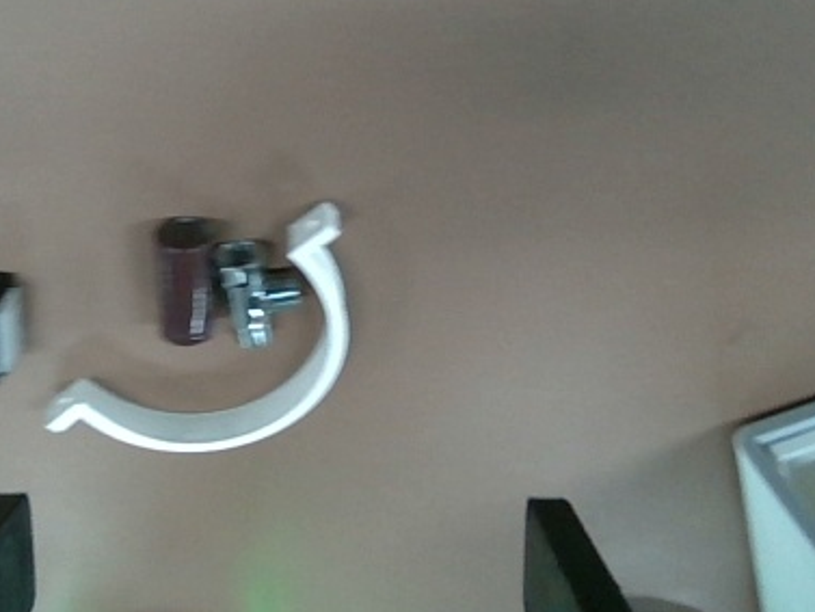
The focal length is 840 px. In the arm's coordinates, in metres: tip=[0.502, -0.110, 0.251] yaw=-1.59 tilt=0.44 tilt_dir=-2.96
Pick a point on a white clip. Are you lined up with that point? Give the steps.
White clip: at (199, 431)
Spot straight below the gripper: (253, 85)
Gap right in the picture ≈ -0.043 m
Gap up in the picture ≈ -0.205 m
Picture right, in the arm's axes = (cos(yaw), sin(yaw)) = (cos(-1.59), sin(-1.59)) = (-0.019, -1.000)
Picture up, in the arm's axes = (-sin(yaw), cos(yaw)) = (1.000, -0.019)
Move = gap right × picture right + gap up × picture up = -0.043 × (-0.019, -1.000) + (-0.205) × (1.000, -0.019) = (-0.204, 0.047) m
Goal = tip + move = (0.502, -0.110) + (-0.204, 0.047) = (0.298, -0.063) m
Length of the move = √((-0.204)² + 0.047²) = 0.209 m
Lined up (within 0.02 m)? 0.209 ≥ 0.02, so no
